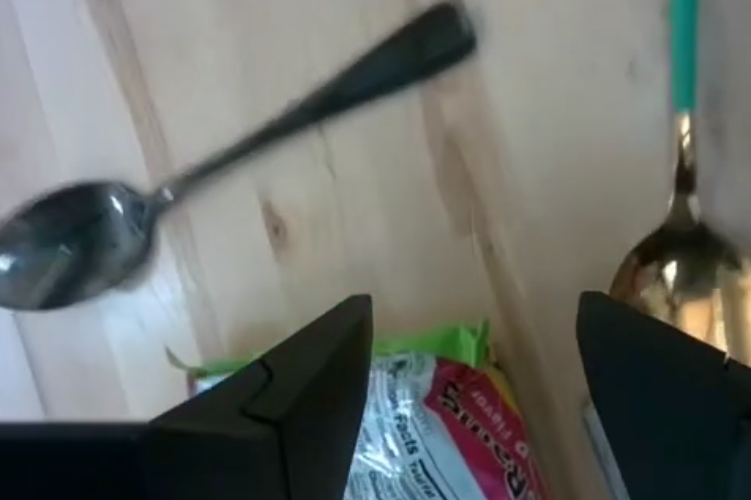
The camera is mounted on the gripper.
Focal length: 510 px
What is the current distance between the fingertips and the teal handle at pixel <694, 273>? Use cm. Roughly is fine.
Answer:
5 cm
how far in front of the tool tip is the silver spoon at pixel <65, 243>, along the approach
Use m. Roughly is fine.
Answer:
0.07 m
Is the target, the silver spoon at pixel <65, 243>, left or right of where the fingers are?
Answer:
left
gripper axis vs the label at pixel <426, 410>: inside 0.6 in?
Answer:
no
